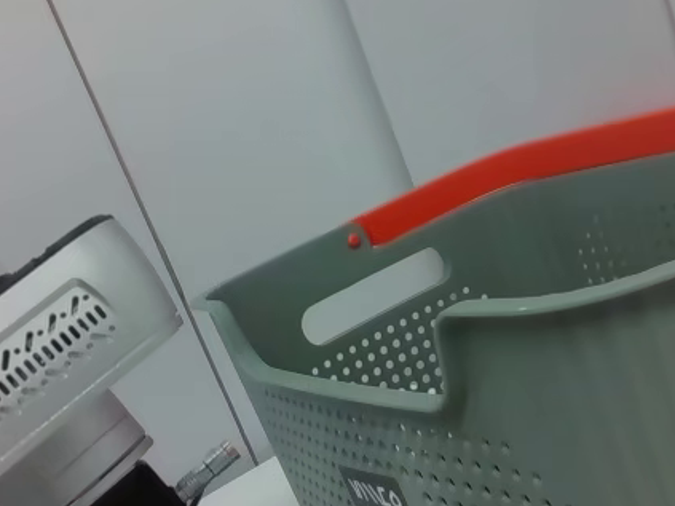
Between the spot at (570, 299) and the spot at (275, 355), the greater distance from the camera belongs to the spot at (275, 355).
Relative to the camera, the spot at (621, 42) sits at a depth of 575 mm.
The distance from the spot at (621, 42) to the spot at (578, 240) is 123 mm.
